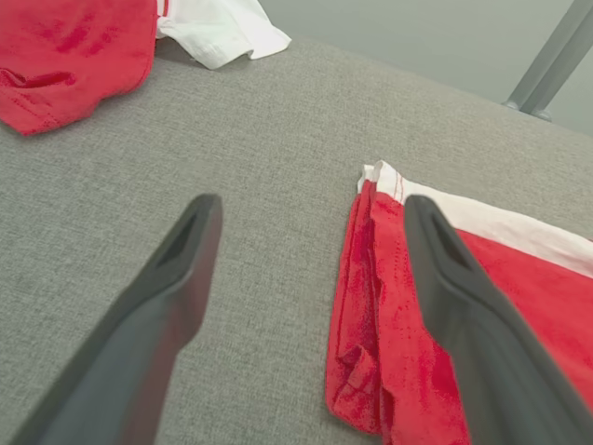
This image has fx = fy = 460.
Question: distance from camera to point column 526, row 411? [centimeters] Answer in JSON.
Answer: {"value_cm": 6.6}

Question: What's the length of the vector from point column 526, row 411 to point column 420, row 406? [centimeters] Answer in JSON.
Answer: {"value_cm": 13.2}

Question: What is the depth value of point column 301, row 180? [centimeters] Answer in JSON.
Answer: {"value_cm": 26.1}

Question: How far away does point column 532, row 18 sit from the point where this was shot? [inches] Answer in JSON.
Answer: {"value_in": 24.3}

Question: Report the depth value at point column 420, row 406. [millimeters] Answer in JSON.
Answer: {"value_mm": 188}

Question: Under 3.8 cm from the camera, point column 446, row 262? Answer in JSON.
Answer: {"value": false}

